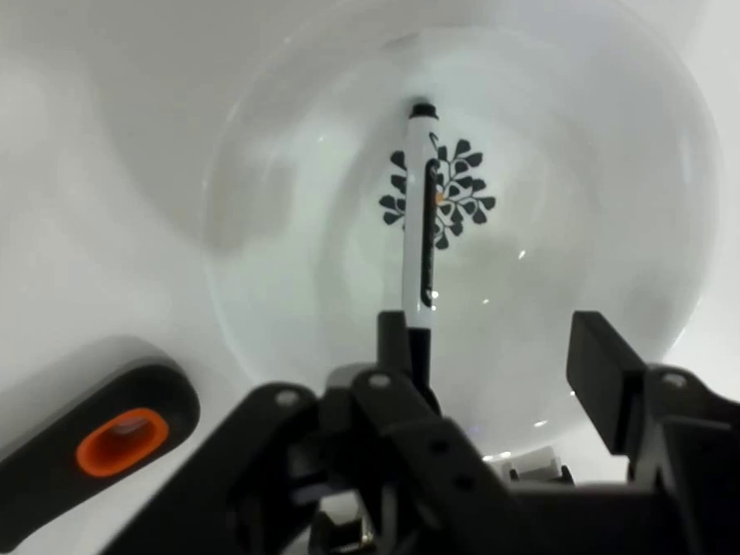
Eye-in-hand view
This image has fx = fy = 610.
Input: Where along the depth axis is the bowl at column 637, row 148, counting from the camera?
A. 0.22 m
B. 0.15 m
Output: A.
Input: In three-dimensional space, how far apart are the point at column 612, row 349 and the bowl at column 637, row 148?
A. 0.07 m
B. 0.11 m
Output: B.
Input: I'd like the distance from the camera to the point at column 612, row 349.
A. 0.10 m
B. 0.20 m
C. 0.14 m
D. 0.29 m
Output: C.
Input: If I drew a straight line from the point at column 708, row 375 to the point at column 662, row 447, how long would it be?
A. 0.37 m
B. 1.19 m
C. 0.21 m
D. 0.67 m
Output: C.
